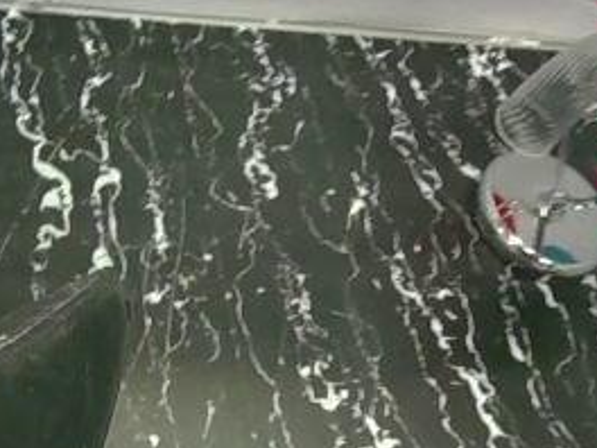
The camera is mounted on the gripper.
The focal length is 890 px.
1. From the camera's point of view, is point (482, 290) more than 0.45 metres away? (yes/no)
yes
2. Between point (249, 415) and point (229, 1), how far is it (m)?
0.414
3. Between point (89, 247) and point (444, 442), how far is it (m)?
0.306
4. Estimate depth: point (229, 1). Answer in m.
0.863
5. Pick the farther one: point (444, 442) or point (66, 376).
point (444, 442)
